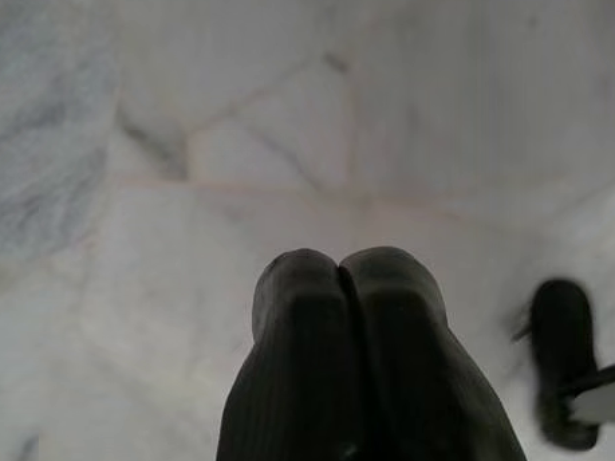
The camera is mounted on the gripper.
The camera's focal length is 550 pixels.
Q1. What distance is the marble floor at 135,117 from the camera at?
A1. Approximately 63.5 cm

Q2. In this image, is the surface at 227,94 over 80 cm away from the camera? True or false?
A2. False

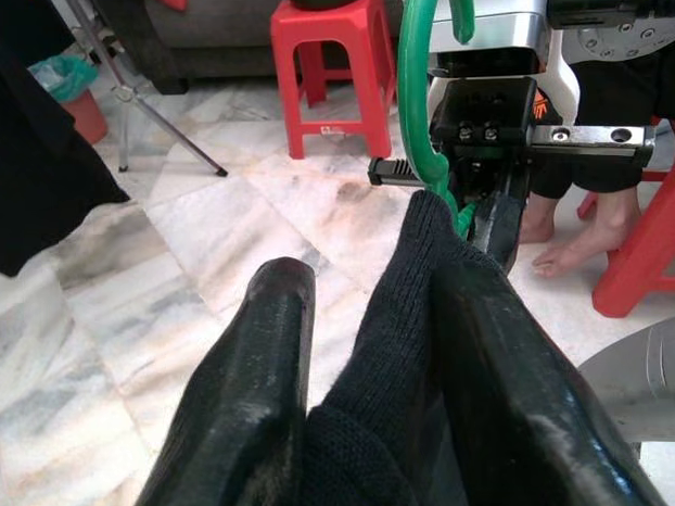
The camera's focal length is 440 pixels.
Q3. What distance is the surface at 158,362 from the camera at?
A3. Approximately 103.9 cm

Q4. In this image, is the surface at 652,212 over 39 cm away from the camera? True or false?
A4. True

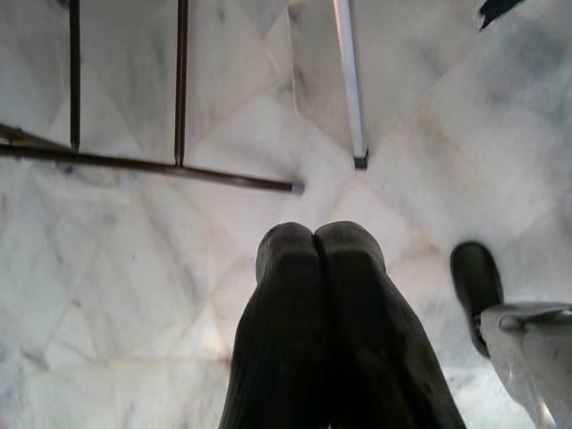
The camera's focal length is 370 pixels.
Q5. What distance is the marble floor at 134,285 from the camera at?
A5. Approximately 84.9 cm

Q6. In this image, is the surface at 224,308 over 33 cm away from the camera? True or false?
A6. True

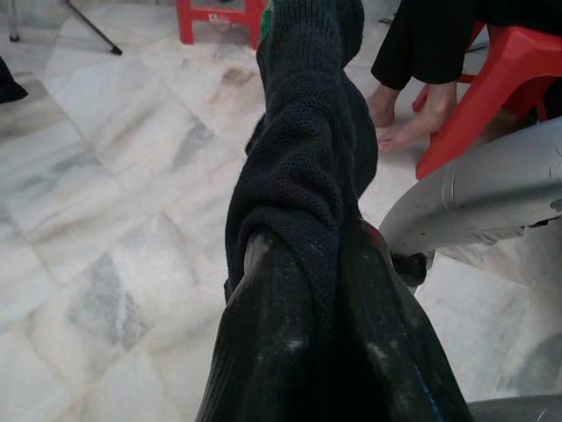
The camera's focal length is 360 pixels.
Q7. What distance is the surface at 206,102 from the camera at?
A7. Approximately 118.4 cm

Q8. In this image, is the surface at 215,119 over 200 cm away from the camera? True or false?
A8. False

